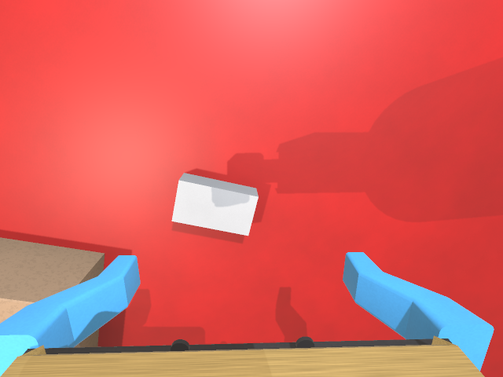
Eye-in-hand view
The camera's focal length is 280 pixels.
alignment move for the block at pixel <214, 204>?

1.9 cm left; 0.2 cm up

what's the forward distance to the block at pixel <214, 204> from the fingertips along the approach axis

~7.7 cm

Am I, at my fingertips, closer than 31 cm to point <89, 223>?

Yes

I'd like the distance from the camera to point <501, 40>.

~20.1 cm

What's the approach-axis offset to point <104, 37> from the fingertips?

~9.9 cm

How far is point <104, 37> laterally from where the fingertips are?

9.0 cm left

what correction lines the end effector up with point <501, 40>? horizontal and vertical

18.5 cm right; 11.3 cm up

